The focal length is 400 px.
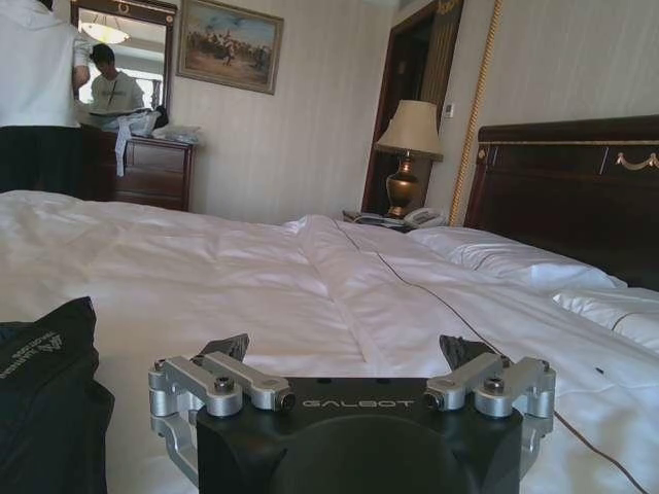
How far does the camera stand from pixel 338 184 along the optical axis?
388.0 centimetres

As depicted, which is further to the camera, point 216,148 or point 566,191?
point 216,148

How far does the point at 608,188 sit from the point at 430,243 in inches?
25.75

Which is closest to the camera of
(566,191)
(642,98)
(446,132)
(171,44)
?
(642,98)

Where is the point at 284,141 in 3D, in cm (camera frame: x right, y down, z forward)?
(-36.3, -97.9, 365.7)

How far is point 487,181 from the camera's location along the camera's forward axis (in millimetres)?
2063

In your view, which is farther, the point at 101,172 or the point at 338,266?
the point at 101,172

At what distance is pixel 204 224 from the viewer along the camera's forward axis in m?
1.53

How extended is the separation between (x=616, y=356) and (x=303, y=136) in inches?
132.81

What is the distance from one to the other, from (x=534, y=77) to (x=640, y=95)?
22.56 inches

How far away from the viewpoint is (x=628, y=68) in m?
1.44

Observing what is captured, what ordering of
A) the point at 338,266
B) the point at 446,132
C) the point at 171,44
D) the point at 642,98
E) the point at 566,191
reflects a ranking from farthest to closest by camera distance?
the point at 171,44, the point at 446,132, the point at 566,191, the point at 642,98, the point at 338,266

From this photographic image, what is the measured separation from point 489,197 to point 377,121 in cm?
198.6

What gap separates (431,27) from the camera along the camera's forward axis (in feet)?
10.05

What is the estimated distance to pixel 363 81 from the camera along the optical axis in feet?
12.13

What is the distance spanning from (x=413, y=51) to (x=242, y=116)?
1620mm

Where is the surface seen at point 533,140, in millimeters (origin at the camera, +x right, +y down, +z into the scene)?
(926, -483, 1773)

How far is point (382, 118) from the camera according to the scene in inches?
146.57

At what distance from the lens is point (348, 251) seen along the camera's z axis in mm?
1149

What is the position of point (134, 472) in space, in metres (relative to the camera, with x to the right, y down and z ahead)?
(-0.180, 0.211, 0.376)

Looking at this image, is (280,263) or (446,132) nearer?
(280,263)

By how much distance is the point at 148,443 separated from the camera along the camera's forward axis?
1.357ft

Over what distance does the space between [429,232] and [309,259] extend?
769mm
